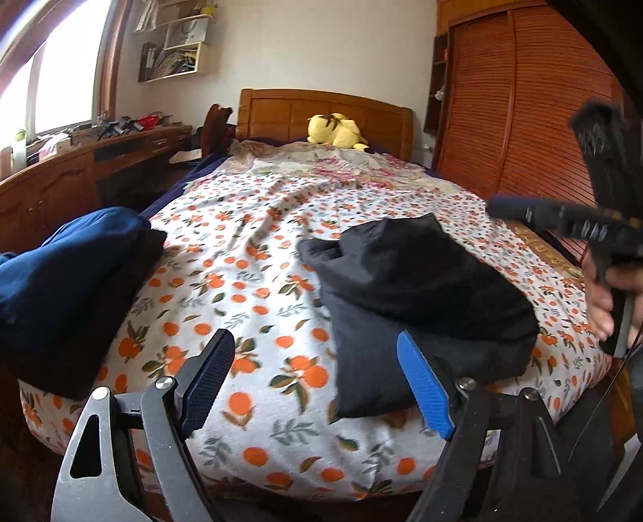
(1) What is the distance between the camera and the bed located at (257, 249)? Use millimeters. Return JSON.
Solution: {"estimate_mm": 423}
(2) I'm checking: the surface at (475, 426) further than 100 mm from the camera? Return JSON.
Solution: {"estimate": false}
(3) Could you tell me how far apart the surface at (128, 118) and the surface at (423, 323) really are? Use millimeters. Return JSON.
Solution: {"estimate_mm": 1801}
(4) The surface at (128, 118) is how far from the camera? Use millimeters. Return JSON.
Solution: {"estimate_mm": 997}
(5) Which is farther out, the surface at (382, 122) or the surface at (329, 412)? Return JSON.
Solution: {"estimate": "surface at (382, 122)"}
